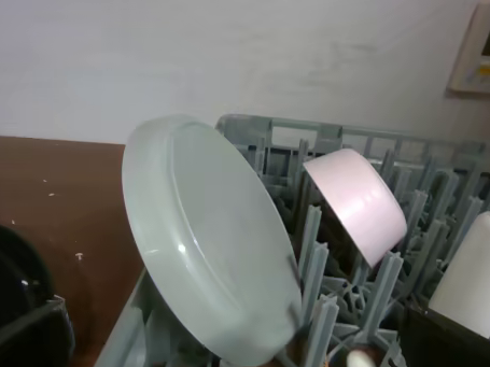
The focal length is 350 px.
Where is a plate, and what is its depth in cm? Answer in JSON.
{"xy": [211, 237], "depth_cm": 19.2}
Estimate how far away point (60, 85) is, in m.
0.575
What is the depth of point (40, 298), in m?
0.305
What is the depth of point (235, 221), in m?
0.231
